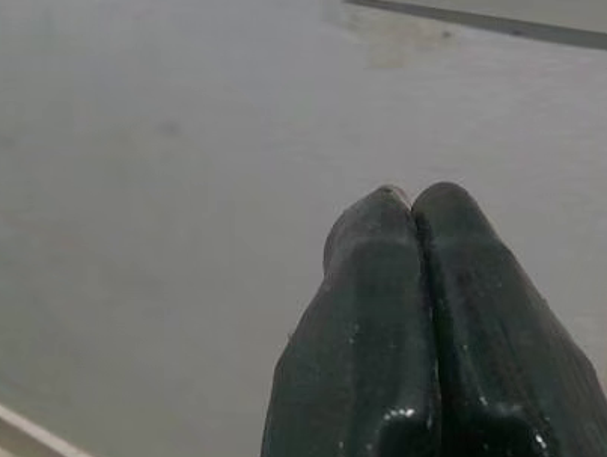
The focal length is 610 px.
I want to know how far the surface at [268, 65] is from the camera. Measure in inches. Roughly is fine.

Roughly 21 in from the viewpoint.

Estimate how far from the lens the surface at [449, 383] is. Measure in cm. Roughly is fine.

Depth: 6 cm.

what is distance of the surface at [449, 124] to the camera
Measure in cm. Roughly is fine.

Roughly 46 cm from the viewpoint.

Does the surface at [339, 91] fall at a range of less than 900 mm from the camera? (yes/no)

yes

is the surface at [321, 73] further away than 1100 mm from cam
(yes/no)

no

